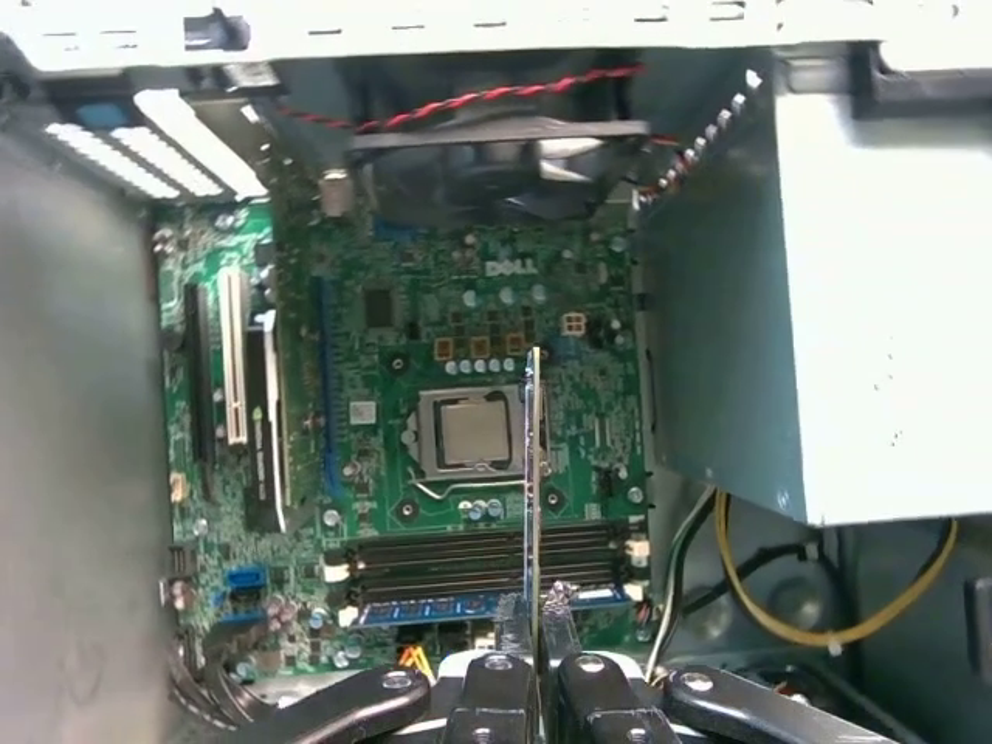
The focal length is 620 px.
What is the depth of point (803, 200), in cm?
18.3
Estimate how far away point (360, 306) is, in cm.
31.9
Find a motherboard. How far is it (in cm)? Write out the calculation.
Pixel: (389, 310)
Endpoints: (167, 424), (641, 405)
Apparent span = √((641 − 167)² + (424 − 405)²) = 474 px
Physical span ≈ 24.5 cm
Distance = focal length × physical span ÷ apparent span = 620 × 24.5 ÷ 474 = 32.0 cm
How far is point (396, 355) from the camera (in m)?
0.318
